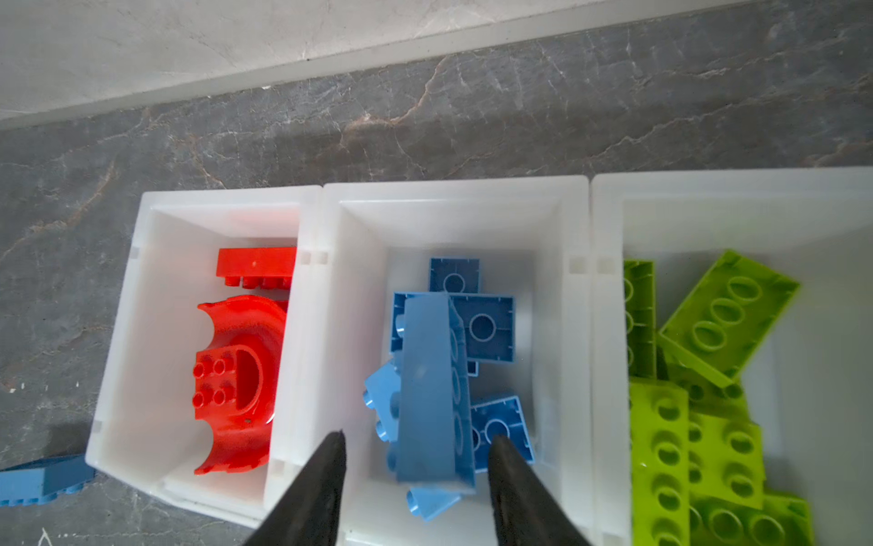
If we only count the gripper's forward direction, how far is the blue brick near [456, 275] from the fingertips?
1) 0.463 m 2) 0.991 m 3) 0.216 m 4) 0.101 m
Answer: 4
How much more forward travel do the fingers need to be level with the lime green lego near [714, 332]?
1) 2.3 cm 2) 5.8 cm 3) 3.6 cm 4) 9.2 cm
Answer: 2
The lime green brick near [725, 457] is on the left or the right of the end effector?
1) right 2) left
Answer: 1
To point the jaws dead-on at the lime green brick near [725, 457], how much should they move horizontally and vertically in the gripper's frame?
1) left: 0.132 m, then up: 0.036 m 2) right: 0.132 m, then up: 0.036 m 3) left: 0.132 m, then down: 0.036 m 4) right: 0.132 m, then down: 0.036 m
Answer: 4
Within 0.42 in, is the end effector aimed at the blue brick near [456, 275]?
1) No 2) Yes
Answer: 1
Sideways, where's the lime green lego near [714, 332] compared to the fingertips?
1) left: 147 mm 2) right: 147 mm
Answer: 2
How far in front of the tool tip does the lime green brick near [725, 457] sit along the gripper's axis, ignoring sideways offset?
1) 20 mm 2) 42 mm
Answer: 1
